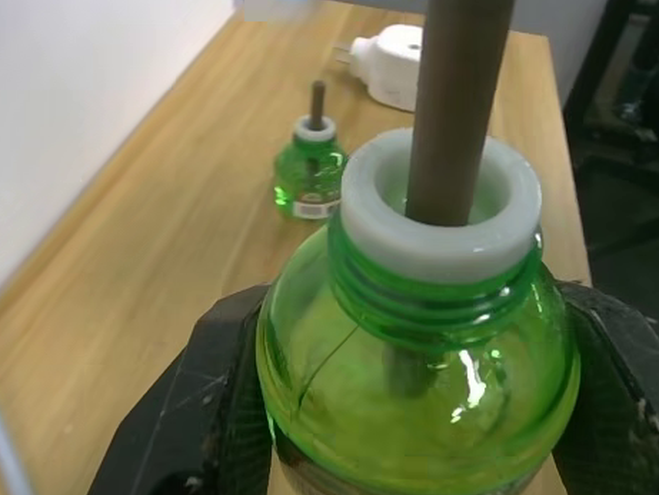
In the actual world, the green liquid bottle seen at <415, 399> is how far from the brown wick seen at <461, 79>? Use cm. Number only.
3.5

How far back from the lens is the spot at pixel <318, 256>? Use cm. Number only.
7.3

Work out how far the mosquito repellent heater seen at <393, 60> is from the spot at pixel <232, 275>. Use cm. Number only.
20.2

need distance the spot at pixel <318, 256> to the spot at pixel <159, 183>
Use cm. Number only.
30.5

